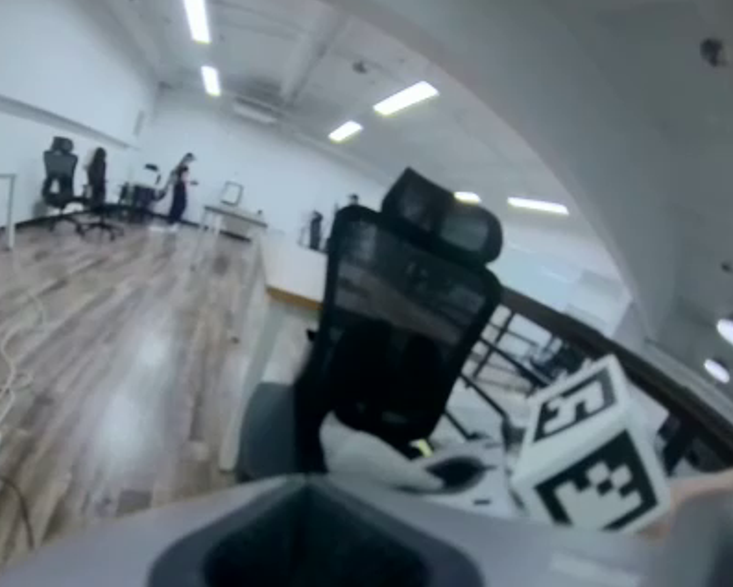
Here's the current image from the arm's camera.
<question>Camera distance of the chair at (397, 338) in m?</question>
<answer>about 0.71 m</answer>
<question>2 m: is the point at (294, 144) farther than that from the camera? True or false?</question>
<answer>true</answer>
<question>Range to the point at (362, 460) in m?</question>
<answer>about 0.20 m</answer>
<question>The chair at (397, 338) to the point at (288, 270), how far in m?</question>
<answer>about 0.41 m</answer>
